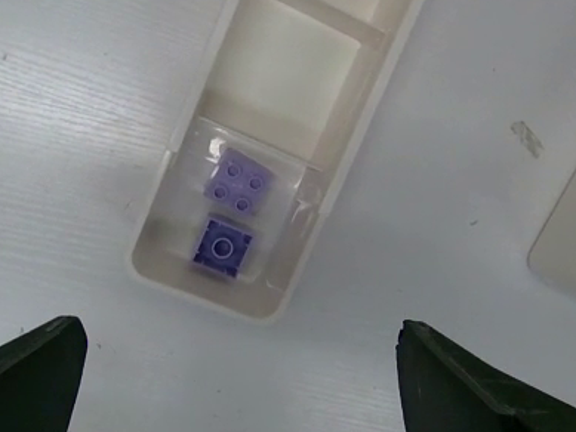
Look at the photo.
(1) Measured from the camera, is the narrow tray at pixel x=285, y=99 farther than pixel x=415, y=360? Yes or no?
Solution: yes
(2) distance from camera to pixel x=413, y=34?
Solution: Its depth is about 390 mm.
(3) Estimate depth: pixel x=117, y=246.
Solution: Pixel x=117, y=246 sits about 375 mm away.
